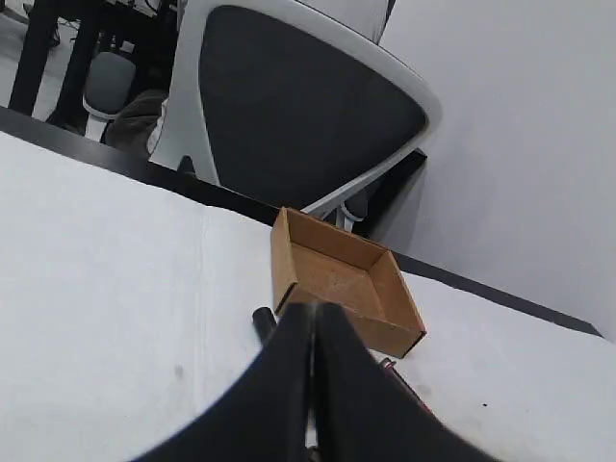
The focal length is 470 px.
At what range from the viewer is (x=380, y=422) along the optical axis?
0.069m

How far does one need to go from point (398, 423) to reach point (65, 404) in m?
0.270

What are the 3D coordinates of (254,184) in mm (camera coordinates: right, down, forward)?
(-101, -49, 882)

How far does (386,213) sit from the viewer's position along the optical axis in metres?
1.696

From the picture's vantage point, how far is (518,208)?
116.2 cm

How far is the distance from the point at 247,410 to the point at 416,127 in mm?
820

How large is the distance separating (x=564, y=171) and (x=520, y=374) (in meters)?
0.664

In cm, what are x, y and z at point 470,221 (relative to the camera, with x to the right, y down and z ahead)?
(44.3, 3.1, 130.9)

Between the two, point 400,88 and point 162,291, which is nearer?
point 162,291

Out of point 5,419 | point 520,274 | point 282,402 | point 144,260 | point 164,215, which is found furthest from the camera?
point 520,274

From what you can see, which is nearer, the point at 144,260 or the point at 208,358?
the point at 208,358

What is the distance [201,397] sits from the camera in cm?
32.4

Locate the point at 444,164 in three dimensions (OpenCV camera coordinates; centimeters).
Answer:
(42.7, -14.6, 150.0)

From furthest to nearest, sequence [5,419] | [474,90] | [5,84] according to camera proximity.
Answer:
[5,84]
[474,90]
[5,419]

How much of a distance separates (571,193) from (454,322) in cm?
61.6

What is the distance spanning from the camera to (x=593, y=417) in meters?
0.558

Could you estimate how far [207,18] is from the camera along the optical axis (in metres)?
0.717

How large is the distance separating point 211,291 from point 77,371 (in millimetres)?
139

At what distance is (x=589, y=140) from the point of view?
3.377 feet

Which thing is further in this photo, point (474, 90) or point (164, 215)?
point (474, 90)

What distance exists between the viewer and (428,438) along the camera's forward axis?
0.064 meters

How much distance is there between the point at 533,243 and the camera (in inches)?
42.99

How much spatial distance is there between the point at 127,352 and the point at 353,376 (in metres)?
0.285
